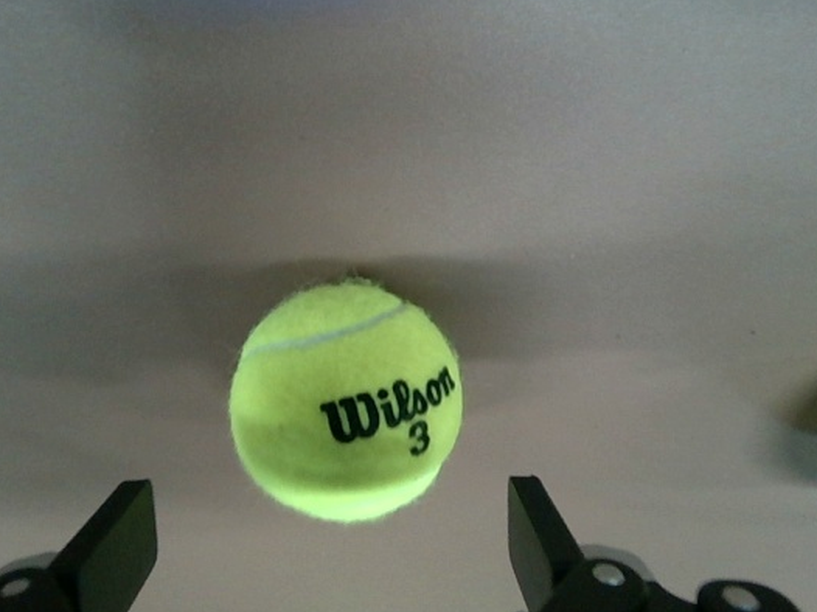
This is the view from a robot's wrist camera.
Q1. tool tip to the tennis ball at (345,389), distance please
A. 0.018 m
B. 0.035 m
A1. B. 0.035 m

